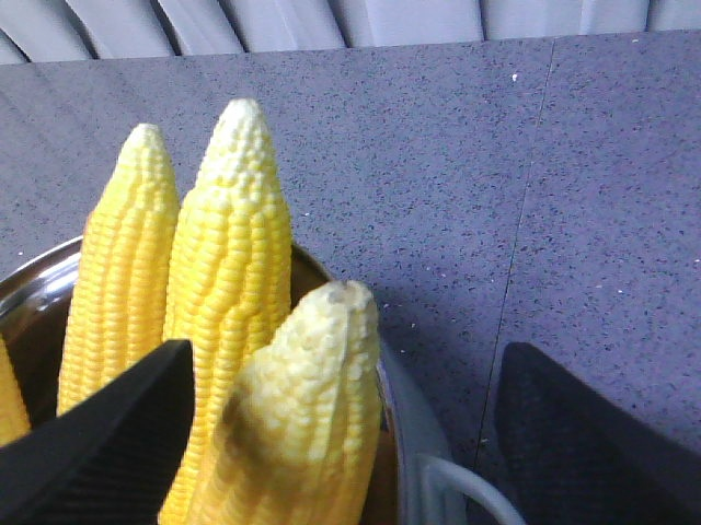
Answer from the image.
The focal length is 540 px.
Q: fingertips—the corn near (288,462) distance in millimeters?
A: I'd put it at 27 mm.
